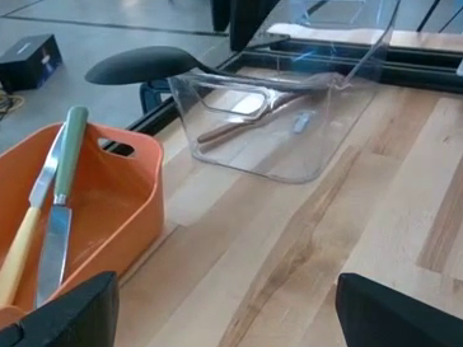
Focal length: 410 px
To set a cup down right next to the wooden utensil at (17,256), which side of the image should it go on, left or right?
left
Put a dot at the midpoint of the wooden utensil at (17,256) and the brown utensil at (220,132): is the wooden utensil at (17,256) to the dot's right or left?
left
